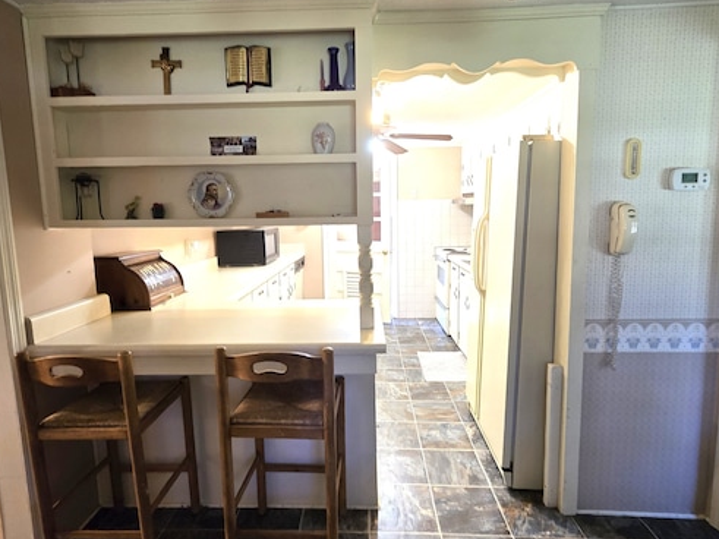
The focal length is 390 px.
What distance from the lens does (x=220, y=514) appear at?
1.85 metres

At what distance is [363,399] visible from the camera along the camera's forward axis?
1.79m

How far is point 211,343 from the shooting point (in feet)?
5.00

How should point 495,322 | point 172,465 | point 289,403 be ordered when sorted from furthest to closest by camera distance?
point 495,322 → point 172,465 → point 289,403

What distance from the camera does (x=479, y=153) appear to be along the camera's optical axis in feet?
11.9

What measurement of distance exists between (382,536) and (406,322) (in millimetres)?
3275

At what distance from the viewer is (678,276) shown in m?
1.69

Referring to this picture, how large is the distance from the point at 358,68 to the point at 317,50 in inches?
9.7

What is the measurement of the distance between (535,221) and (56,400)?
221 centimetres

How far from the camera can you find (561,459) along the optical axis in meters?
1.83

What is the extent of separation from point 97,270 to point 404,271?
355cm

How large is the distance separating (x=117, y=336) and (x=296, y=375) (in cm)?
84

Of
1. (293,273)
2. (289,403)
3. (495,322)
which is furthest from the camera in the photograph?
(293,273)

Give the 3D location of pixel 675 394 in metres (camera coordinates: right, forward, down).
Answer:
(1.41, 1.76, 0.55)

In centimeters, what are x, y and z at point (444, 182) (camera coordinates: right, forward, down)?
(106, 484, -109)

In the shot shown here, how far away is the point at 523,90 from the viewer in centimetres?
234

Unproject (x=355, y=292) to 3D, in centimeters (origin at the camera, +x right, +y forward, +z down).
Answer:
(-6, 526, 30)

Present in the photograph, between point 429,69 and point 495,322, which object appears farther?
point 495,322

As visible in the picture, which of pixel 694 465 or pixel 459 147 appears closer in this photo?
pixel 694 465

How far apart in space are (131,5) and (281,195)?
0.91 metres

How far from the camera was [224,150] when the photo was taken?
1.66 metres

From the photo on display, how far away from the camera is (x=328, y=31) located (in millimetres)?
1575
